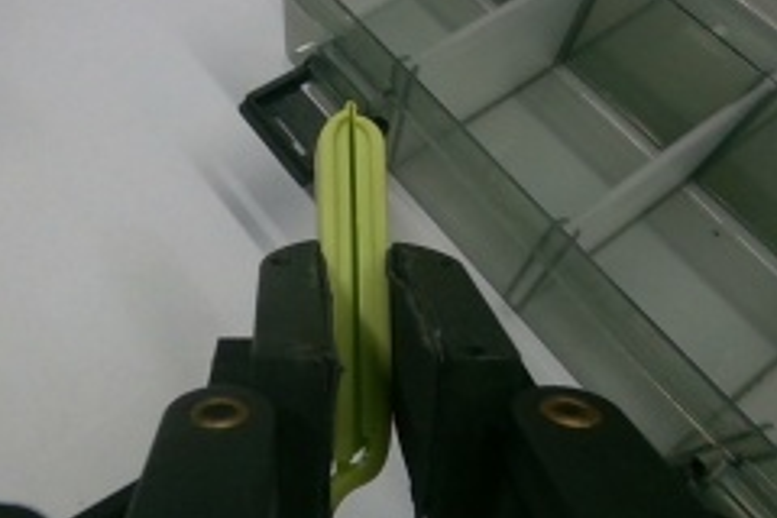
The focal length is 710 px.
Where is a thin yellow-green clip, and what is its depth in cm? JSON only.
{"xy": [351, 254], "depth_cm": 8.8}
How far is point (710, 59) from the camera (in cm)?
15.8
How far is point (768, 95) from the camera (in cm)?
15.1
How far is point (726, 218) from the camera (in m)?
0.179
